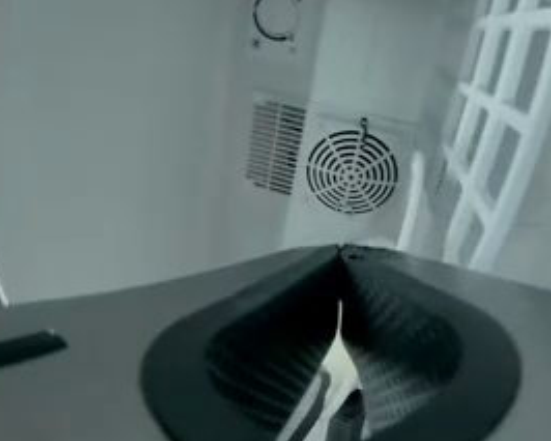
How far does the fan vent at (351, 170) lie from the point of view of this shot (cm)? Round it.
Approx. 26 centimetres.

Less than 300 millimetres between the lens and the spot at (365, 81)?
Yes.

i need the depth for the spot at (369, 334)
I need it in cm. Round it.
Approx. 10 centimetres.

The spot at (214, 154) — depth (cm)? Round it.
Approx. 30 centimetres.

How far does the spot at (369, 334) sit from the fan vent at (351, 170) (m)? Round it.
Approx. 0.18 metres.

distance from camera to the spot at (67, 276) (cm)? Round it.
Approx. 18 centimetres.

